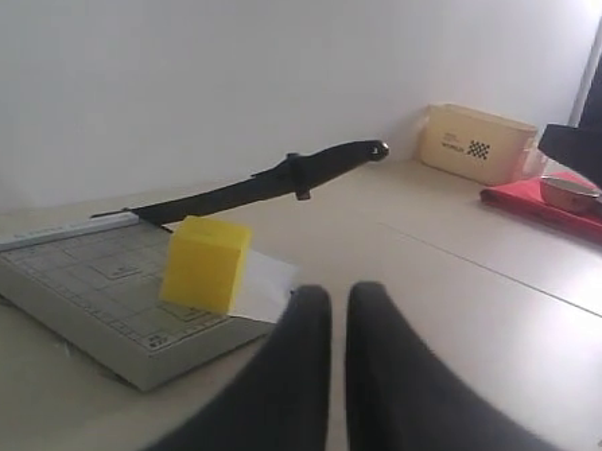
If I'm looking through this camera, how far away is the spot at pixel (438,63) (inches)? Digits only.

57

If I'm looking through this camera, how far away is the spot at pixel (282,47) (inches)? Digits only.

40

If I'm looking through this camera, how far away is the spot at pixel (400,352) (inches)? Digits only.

4

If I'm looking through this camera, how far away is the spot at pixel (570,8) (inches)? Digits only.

76

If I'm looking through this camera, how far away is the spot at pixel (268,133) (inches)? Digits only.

43

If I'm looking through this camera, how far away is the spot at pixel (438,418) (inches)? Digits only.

3

